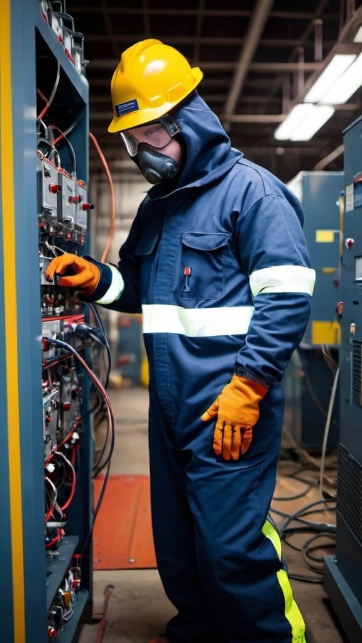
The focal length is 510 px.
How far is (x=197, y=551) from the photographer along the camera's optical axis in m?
1.45

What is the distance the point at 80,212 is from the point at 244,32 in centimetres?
333

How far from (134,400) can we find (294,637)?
4724mm

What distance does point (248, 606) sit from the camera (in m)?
1.39

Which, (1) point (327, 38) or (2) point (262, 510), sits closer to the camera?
(2) point (262, 510)

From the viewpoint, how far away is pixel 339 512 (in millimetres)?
1944

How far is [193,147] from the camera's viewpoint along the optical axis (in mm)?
1465

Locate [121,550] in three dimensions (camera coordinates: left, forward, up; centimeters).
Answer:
(29, 244, -110)

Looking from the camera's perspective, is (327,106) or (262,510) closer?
(262,510)

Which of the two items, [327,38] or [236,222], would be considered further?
[327,38]

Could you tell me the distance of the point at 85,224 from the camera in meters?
1.81

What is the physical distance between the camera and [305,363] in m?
3.59

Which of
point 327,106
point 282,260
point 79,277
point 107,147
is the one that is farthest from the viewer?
point 107,147

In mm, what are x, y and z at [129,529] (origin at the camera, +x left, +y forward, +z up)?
(266, 2643, -1080)

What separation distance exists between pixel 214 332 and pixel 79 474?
85 centimetres

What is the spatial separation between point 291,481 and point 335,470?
13.9 inches

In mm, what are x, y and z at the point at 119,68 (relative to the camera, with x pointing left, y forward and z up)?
(178, 1473, 733)

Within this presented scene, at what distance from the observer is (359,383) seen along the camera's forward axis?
5.80 feet

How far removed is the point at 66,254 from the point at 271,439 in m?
0.83

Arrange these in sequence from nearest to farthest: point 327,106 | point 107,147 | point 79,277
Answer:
point 79,277
point 327,106
point 107,147

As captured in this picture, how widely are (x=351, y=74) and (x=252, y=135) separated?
9.16ft

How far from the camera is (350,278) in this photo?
73.2 inches

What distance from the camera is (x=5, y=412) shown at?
1.17m
